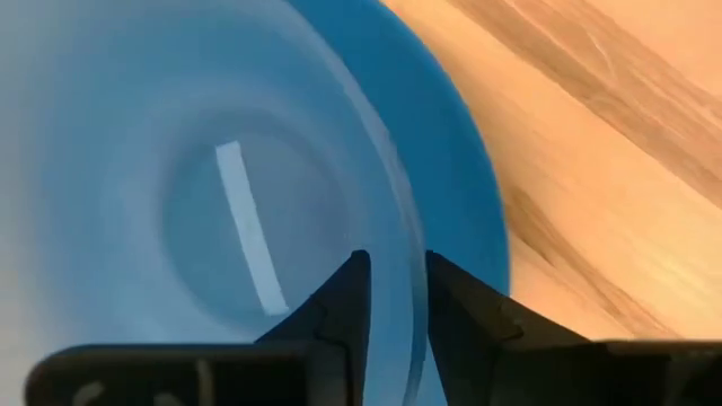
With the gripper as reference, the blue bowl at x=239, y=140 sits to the left.
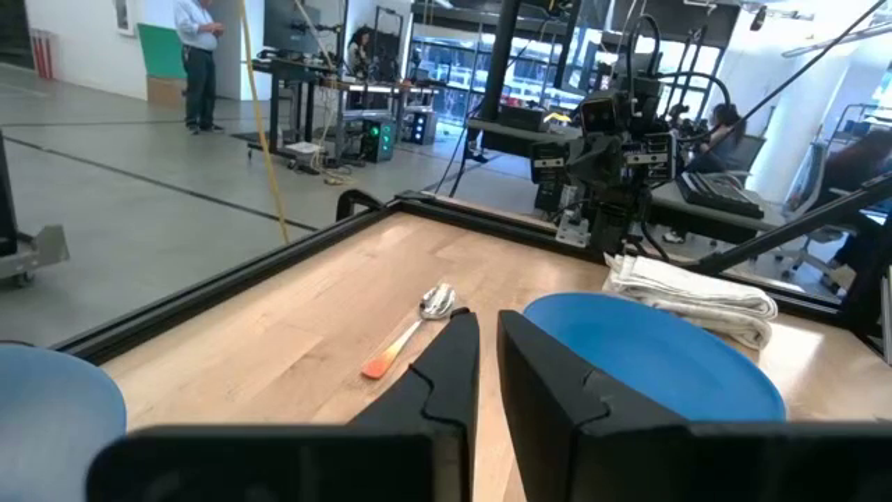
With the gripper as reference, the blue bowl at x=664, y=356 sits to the right.
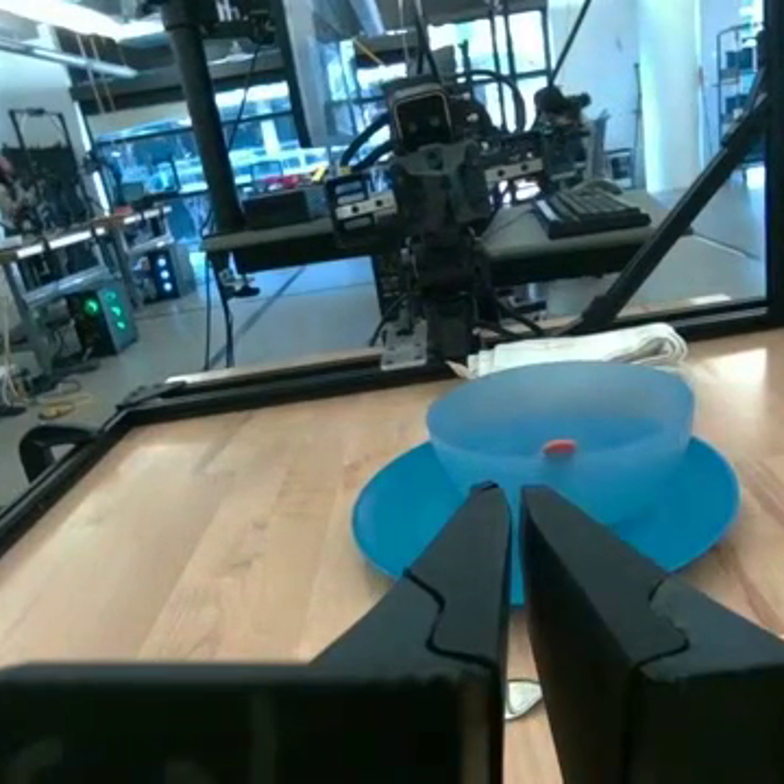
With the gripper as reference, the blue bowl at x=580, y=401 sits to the right.
